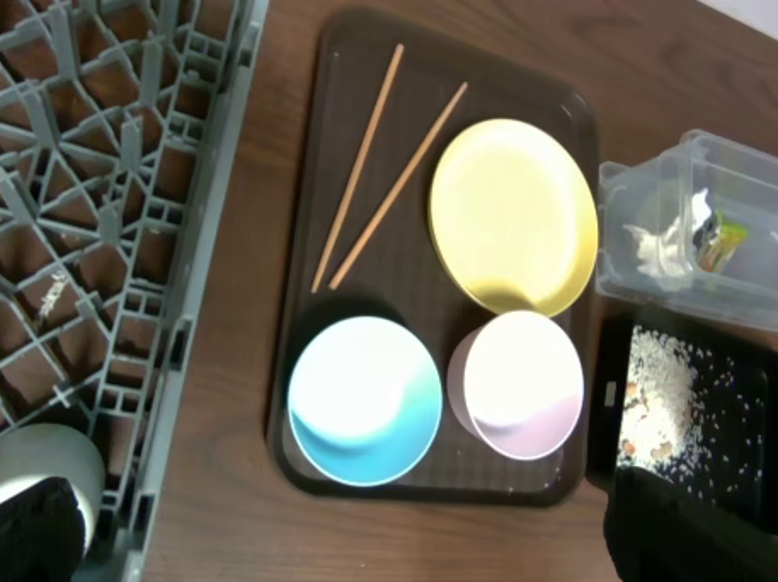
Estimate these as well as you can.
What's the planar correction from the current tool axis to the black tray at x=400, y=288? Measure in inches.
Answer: Aligning the claw with the black tray at x=400, y=288 in the gripper's own frame takes 2.2 inches to the right and 4.8 inches down.
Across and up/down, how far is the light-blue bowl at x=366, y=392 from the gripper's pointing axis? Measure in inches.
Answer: Aligning the claw with the light-blue bowl at x=366, y=392 in the gripper frame takes 1.0 inches to the right and 7.3 inches down.
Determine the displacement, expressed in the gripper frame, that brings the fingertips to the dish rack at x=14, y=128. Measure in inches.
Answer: 8.4 inches to the left, 0.7 inches up and 12.2 inches forward in the gripper frame.
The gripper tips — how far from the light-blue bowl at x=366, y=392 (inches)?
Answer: The light-blue bowl at x=366, y=392 is 13.9 inches away.
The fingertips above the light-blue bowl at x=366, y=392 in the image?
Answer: No.
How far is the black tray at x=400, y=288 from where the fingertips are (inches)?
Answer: Something like 15.1 inches.
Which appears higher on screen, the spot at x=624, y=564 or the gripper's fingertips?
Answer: In the 2D image, the gripper's fingertips appear higher than the spot at x=624, y=564.
